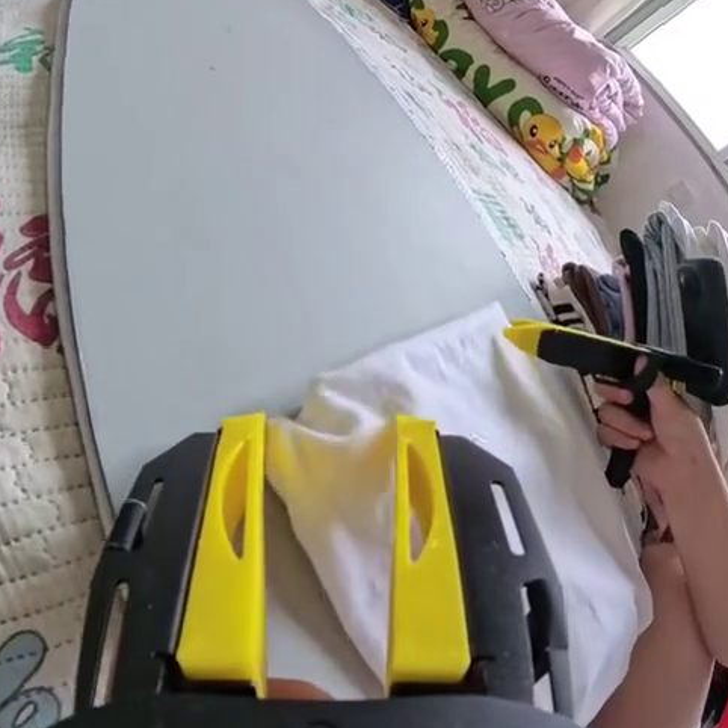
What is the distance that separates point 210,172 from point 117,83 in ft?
0.39

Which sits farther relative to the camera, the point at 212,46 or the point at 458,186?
the point at 458,186

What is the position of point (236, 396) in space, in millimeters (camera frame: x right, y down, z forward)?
(-58, 14, 185)

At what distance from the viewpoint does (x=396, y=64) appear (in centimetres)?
78.3

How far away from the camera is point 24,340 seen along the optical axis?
0.15 meters

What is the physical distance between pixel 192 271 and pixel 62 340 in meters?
0.07

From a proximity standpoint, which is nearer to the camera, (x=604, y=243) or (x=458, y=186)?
(x=458, y=186)

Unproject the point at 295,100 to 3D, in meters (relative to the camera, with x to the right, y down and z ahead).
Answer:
(-0.064, -0.267, 0.381)

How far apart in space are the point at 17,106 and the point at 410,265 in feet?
1.05

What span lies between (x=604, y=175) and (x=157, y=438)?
6.361 feet

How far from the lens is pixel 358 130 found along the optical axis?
1.399 ft

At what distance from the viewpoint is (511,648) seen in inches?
2.33

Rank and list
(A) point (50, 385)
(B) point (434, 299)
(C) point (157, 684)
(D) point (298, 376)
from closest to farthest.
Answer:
(C) point (157, 684) → (A) point (50, 385) → (D) point (298, 376) → (B) point (434, 299)

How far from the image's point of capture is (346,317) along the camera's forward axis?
0.851 ft

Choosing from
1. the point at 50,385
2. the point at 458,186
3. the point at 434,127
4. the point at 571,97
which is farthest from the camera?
the point at 571,97

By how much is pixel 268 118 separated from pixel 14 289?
26.3cm

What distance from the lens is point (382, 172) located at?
0.40m

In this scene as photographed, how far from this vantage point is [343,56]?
0.58 m

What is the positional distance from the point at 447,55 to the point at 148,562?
163.2cm

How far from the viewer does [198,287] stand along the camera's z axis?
0.20m

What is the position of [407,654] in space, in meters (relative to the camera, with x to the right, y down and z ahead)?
(0.008, 0.047, 0.058)

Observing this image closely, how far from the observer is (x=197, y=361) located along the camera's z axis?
0.18 meters
